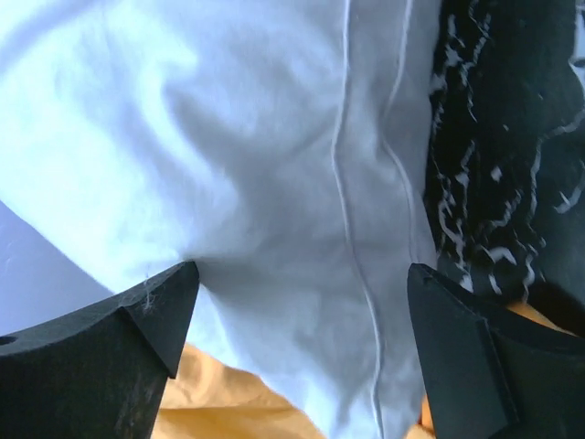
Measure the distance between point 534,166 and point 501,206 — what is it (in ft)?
0.09

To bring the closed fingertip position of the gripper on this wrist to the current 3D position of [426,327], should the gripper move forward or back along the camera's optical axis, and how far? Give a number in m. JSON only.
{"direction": "back", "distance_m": 0.028}

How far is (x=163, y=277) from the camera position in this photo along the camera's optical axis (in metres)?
0.13

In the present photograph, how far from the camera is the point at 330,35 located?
12.9cm

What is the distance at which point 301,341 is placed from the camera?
15.6 centimetres

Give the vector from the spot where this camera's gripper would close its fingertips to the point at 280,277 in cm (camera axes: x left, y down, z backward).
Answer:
(0.7, 0.3, -0.2)

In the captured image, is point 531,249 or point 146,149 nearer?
point 146,149

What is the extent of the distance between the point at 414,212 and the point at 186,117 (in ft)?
0.30

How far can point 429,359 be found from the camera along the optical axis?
0.12 meters

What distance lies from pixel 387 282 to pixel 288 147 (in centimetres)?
6.5

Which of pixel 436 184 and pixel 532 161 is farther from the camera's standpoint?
pixel 436 184

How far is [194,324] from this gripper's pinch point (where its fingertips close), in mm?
51

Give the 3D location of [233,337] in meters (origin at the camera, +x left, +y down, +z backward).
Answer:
(0.023, 0.047, -0.160)

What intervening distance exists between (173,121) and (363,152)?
6.7cm

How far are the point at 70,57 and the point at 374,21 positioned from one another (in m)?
0.11

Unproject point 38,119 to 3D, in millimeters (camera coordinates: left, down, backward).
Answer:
(96, -38, -157)

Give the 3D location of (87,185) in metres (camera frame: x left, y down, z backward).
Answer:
(0.078, -0.013, -0.157)

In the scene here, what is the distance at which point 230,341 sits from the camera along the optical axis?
161 mm

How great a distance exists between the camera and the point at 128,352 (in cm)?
9.8

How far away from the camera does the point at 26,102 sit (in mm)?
156

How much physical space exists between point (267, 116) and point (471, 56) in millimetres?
140

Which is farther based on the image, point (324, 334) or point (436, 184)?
point (436, 184)

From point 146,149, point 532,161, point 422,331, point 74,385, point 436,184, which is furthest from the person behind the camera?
point 436,184

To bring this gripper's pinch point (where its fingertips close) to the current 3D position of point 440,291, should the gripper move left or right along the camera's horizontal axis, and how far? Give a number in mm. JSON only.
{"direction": "right", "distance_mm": 38}

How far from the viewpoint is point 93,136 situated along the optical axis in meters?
0.15

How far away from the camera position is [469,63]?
21.3cm

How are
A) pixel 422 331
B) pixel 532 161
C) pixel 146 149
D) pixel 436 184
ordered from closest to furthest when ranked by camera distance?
1. pixel 422 331
2. pixel 146 149
3. pixel 532 161
4. pixel 436 184
